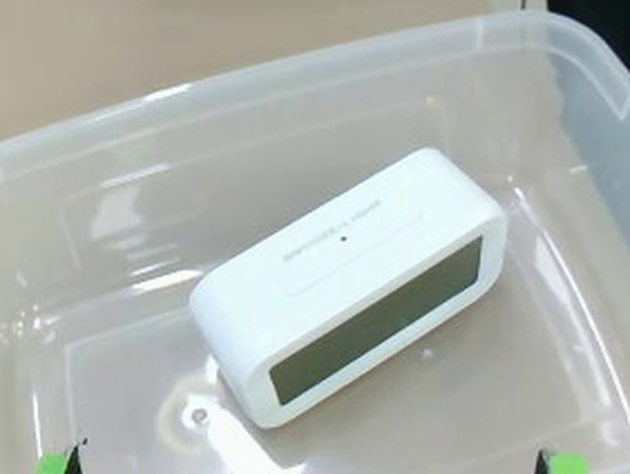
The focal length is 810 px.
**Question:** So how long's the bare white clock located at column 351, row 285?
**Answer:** about 5.2 in

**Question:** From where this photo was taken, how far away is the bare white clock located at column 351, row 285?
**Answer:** about 12.6 in

